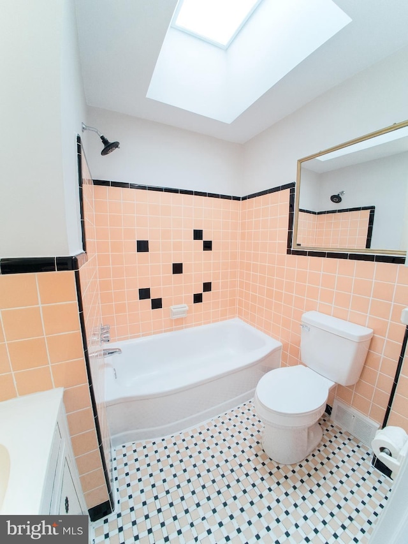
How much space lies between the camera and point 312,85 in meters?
1.30

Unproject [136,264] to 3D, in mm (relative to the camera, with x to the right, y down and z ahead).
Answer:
(-617, -70, 1804)

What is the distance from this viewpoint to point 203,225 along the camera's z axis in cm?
204

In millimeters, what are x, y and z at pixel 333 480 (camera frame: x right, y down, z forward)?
(731, 1174, 1118)

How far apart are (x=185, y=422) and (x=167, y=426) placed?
0.13 metres

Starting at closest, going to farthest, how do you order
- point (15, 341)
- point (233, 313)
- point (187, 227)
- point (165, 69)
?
point (15, 341)
point (165, 69)
point (187, 227)
point (233, 313)

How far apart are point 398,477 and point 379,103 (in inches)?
66.1

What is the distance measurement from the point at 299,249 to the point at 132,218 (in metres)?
1.44

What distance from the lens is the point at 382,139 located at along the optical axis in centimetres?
115

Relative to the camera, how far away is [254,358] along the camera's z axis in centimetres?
164

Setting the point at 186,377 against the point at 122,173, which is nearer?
the point at 186,377

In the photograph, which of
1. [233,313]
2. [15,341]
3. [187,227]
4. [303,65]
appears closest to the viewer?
[15,341]

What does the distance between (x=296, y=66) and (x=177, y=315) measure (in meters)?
2.00

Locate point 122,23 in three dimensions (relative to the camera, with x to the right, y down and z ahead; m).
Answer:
(-0.39, -1.18, 0.95)

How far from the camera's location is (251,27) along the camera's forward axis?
1.28m

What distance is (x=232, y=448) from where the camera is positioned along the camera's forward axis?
1.29 m

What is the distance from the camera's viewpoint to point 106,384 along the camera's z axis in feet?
4.41

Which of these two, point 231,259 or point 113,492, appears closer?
point 113,492

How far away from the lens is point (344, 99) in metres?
1.28

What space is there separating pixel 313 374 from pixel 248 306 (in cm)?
95

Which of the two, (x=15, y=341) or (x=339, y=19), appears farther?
(x=339, y=19)

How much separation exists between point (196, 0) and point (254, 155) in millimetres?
1076

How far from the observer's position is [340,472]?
116 cm
